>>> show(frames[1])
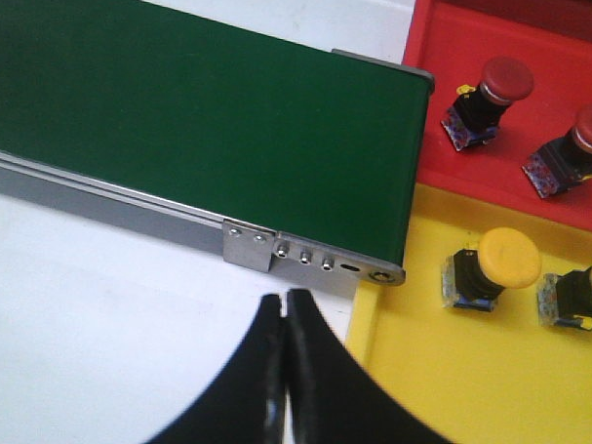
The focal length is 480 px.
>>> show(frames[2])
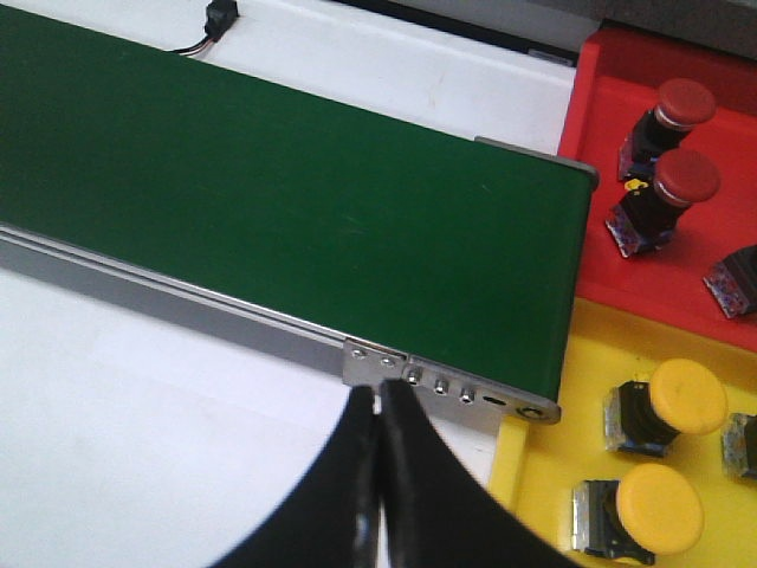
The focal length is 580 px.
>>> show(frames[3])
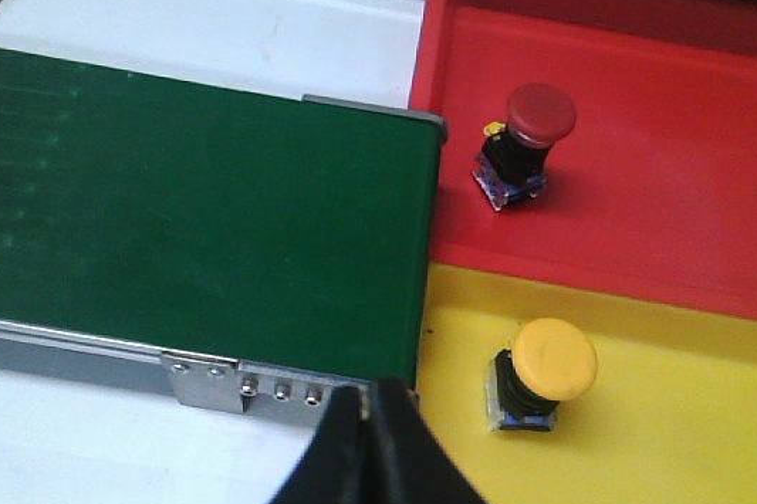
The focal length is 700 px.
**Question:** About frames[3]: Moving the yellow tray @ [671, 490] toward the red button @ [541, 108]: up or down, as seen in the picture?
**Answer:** up

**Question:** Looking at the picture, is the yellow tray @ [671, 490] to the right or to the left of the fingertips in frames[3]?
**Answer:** right

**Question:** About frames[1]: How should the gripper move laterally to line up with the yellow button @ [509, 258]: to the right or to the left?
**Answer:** right

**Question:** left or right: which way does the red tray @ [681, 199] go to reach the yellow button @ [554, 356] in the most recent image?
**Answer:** left

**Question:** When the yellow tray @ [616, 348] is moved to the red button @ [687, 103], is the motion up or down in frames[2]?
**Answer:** up

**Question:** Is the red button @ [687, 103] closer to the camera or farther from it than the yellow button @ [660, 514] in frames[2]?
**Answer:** farther

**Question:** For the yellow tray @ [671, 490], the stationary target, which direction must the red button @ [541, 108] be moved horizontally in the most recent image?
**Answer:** right

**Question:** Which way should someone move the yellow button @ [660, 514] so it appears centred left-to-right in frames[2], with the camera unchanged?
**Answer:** left

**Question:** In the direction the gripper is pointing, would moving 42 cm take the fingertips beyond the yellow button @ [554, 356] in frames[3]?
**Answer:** yes

